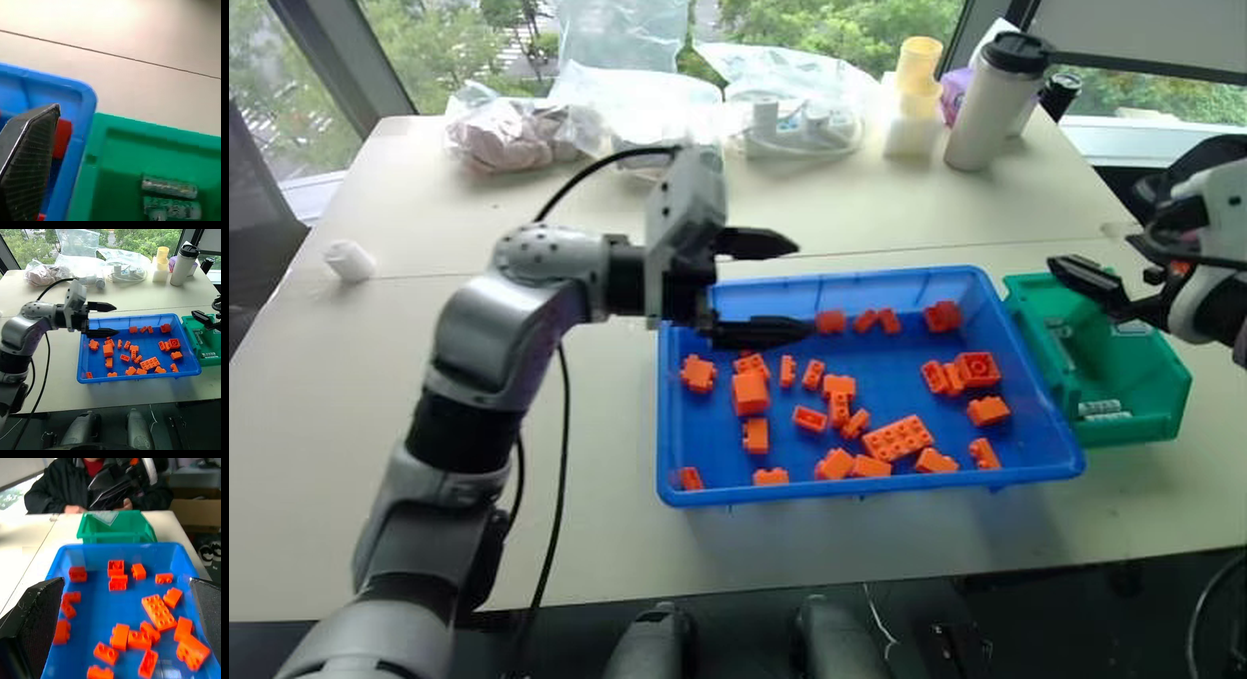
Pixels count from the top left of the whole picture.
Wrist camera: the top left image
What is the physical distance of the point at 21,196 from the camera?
0.214 feet

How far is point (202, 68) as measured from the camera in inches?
12.50

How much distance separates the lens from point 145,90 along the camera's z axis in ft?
0.947

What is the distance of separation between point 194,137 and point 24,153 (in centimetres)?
13.5

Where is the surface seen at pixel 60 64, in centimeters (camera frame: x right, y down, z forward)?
(-5.6, -5.2, 29.0)

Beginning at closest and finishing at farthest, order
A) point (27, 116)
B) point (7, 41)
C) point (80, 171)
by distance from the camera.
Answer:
point (27, 116) → point (80, 171) → point (7, 41)

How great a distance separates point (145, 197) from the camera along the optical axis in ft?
0.710

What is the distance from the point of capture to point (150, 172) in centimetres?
21.5

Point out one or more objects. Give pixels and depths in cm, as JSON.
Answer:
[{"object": "batteries", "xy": [170, 187], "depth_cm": 21.4}]

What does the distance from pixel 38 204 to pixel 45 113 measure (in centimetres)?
2.8

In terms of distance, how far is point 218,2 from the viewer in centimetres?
39.1

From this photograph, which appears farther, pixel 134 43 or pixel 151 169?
pixel 134 43

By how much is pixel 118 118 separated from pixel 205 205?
0.369 feet

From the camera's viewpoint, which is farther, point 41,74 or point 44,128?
point 41,74

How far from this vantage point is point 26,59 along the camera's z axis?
284mm

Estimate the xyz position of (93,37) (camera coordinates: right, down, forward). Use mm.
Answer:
(-21, -90, 320)

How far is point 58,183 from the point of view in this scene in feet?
0.541

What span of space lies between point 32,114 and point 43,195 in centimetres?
2.4
